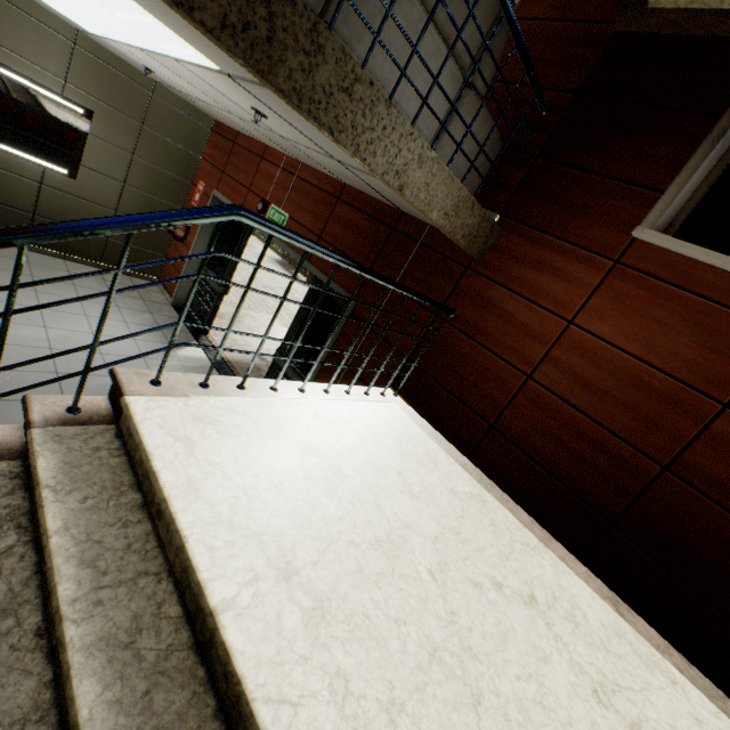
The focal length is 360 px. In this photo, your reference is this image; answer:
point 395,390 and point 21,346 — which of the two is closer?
point 395,390

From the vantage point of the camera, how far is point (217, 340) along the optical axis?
261 inches

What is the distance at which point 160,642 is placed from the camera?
3.63ft

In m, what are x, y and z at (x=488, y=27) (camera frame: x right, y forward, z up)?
(0.79, 2.34, 2.16)

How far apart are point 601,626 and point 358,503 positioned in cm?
154

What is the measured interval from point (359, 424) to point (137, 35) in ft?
10.9

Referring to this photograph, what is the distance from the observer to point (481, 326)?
10.3 feet

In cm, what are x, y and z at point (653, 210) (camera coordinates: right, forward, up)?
(194, 246, 104)

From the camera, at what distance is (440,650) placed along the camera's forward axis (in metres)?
1.37

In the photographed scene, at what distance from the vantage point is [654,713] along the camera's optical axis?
166 centimetres

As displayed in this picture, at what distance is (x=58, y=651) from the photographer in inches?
43.3

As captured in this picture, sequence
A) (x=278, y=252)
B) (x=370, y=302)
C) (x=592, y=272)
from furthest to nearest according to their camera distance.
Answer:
(x=278, y=252), (x=370, y=302), (x=592, y=272)

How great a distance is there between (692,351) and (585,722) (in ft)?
6.84

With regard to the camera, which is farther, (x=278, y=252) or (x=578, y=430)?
(x=278, y=252)

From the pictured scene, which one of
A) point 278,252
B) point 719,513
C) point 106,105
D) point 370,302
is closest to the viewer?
point 719,513

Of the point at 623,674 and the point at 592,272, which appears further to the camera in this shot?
the point at 592,272

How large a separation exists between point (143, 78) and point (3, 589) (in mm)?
7229

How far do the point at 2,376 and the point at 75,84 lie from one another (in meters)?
4.53

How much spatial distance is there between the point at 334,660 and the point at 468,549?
109 centimetres

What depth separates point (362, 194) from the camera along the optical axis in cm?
416

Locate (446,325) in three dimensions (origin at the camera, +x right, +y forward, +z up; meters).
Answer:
(0.75, 3.36, 0.36)

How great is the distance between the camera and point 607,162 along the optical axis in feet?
8.77

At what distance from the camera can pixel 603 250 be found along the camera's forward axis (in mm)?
2635
